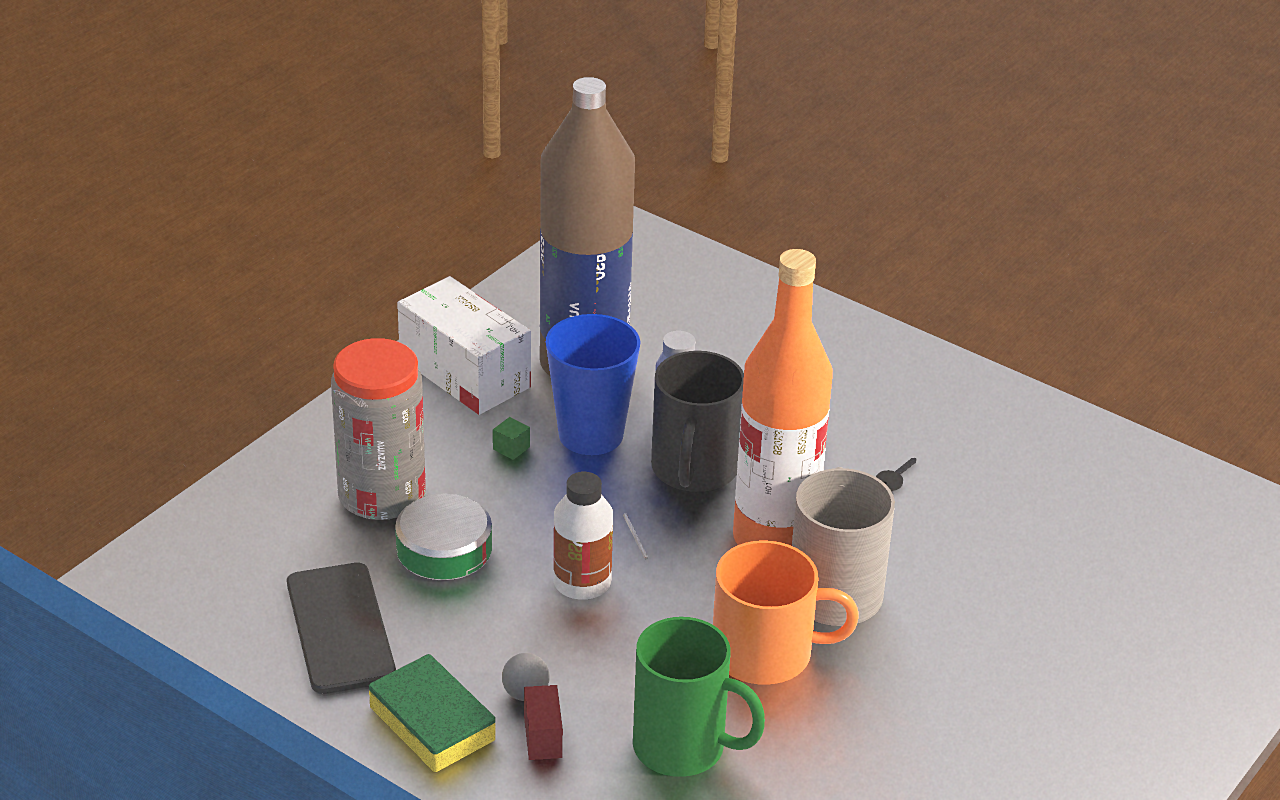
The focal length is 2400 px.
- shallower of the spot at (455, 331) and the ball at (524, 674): The ball at (524, 674).
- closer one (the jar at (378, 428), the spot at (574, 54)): The jar at (378, 428).
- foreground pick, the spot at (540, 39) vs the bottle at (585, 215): The bottle at (585, 215).
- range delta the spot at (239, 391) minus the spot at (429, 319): 1.17 meters.
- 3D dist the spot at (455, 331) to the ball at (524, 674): 0.43 meters.
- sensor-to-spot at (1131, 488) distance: 2.24 meters.
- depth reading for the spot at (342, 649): 2.03 meters.
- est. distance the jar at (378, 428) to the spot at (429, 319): 0.23 meters.
